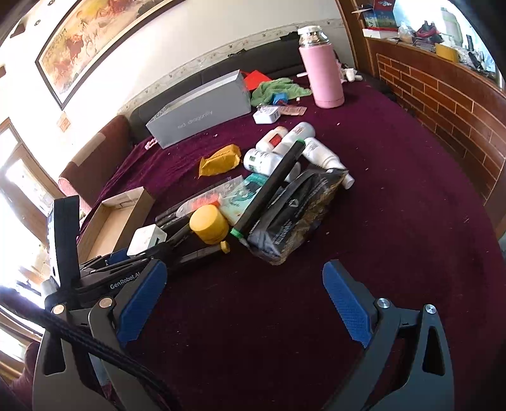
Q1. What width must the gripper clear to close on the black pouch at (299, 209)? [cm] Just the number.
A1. 5.2

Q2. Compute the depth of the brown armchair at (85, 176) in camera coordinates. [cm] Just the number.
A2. 110.2

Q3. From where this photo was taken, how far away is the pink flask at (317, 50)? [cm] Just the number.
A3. 24.9

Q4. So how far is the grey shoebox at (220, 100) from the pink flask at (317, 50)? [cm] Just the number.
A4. 25.7

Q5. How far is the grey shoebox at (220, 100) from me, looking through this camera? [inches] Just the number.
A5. 16.6

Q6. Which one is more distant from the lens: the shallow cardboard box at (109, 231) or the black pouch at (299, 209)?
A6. shallow cardboard box

